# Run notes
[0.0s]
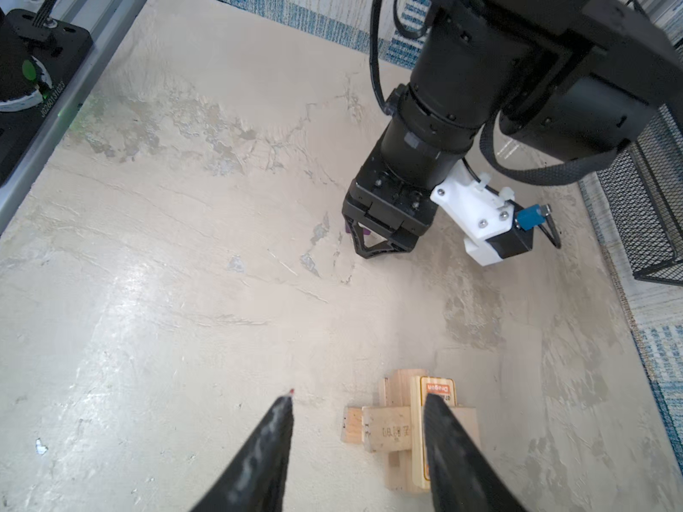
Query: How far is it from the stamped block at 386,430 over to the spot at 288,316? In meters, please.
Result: Approximately 0.129 meters.
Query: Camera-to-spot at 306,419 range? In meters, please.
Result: 0.249 meters.
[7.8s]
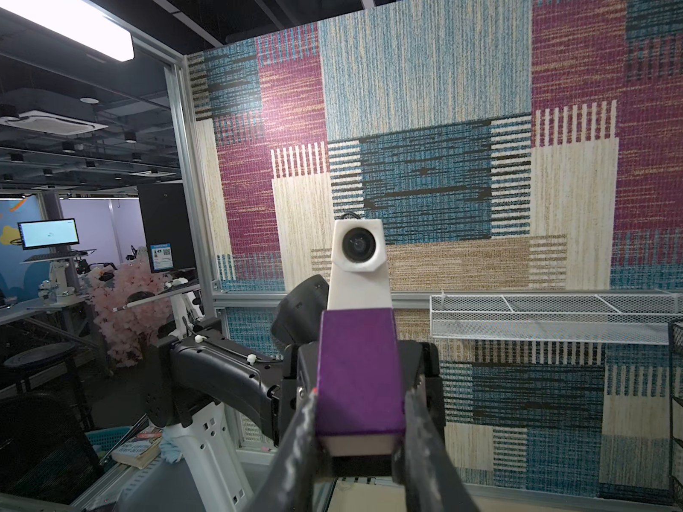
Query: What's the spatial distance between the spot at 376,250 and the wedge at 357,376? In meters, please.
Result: 0.098 meters or so.
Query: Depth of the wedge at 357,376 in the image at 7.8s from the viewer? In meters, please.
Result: The camera is 0.097 meters from the wedge at 357,376 in the image at 7.8s.
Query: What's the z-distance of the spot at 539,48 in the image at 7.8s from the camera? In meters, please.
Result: Roughly 0.478 meters.
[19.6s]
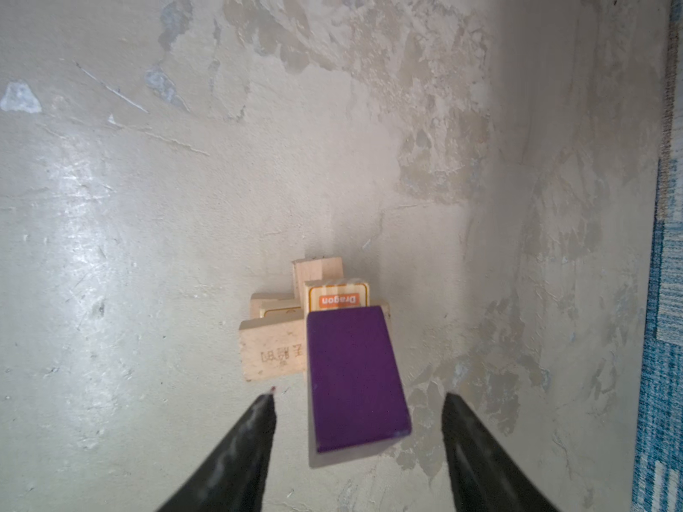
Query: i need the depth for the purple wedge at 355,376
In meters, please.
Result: Around 0.093 meters.
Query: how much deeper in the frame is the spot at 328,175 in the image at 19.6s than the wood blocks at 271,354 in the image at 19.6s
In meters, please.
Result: Around 0.069 meters deeper.
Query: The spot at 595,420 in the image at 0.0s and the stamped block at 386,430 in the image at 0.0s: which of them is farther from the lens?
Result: The spot at 595,420 in the image at 0.0s is further.
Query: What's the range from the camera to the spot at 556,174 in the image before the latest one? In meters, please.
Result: 0.506 meters or so.
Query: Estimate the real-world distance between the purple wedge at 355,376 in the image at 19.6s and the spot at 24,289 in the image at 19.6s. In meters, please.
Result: Somewhere around 0.205 meters.
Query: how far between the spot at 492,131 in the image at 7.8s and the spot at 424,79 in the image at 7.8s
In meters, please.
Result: Roughly 0.159 meters in a straight line.
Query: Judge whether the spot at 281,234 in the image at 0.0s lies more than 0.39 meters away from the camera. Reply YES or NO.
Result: NO
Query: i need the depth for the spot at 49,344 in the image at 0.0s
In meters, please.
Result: Close to 0.229 meters.
